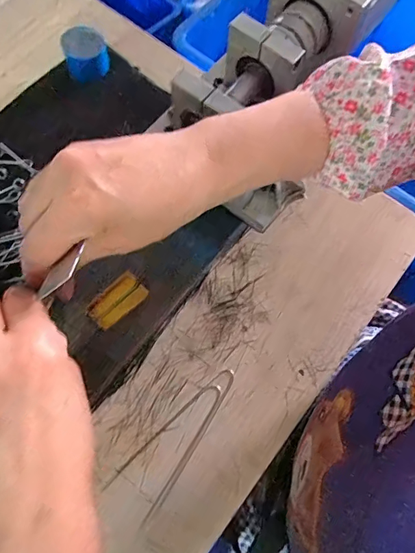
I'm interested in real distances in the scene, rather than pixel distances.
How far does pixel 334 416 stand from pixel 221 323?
6.20 inches

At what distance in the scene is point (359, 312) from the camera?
1.454ft

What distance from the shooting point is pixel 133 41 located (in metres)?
0.536

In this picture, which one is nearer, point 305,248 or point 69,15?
point 305,248

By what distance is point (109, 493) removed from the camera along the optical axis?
379 millimetres

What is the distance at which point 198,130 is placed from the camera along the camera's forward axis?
0.825ft

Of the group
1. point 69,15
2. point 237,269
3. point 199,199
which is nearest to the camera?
point 199,199

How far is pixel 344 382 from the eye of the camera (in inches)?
12.87

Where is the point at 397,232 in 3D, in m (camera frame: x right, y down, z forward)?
(0.211, -0.049, 0.470)

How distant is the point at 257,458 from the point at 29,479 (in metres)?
0.256

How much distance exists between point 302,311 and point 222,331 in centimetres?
8.7

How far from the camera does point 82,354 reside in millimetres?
392

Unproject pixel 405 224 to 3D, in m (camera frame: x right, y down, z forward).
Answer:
(0.222, -0.059, 0.473)

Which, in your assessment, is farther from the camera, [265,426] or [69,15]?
[69,15]

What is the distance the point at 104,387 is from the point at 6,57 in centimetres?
42.8

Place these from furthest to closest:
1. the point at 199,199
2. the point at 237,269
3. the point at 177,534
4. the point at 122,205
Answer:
the point at 237,269
the point at 177,534
the point at 199,199
the point at 122,205

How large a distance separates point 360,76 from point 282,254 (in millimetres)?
226

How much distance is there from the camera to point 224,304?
440 millimetres

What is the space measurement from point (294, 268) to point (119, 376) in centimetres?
21.2

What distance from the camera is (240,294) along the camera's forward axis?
1.457 ft

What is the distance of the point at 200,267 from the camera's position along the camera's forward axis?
0.420m

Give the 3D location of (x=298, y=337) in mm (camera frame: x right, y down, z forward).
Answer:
(94, 63, 433)

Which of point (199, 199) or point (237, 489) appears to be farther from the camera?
point (237, 489)
